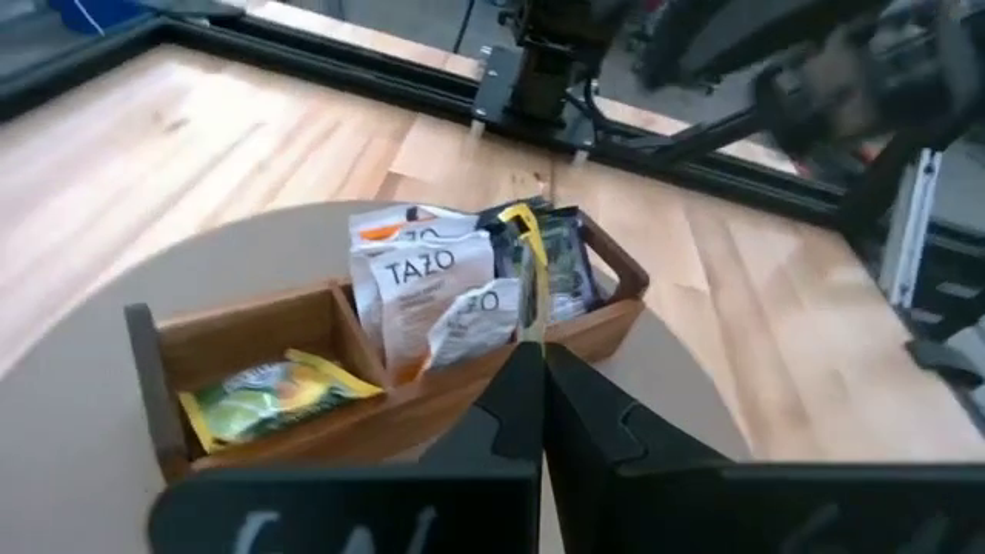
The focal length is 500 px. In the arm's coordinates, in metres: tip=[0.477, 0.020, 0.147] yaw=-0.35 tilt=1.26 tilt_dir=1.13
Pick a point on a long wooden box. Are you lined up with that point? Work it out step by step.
Long wooden box: pixel (385, 403)
Going straight down, the gripper lands: below the picture
Offset right in the picture: about -0.032 m
Offset up in the picture: about 0.058 m
Picture right, in the arm's axes = (cos(yaw), sin(yaw)) = (cos(-0.35), sin(-0.35)) = (0.939, -0.343)
Picture up, in the arm's axes = (-sin(yaw), cos(yaw)) = (0.343, 0.939)
Move = offset right * picture right + offset up * picture up = -0.032 * (0.939, -0.343) + 0.058 * (0.343, 0.939) = (-0.010, 0.065) m
Target = tip + move = (0.477, 0.020) + (-0.010, 0.065) = (0.467, 0.085) m
Length of the move = sqrt((-0.010)^2 + 0.065^2) = 0.066 m
Lined up (within 0.02 m)? 0.066 >= 0.02, so no
